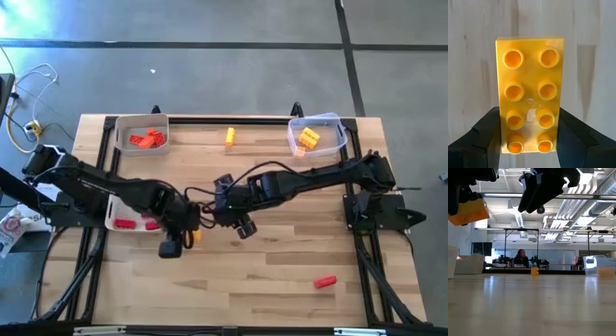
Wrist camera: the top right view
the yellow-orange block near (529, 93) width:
0.031m
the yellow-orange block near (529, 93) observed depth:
0.084m
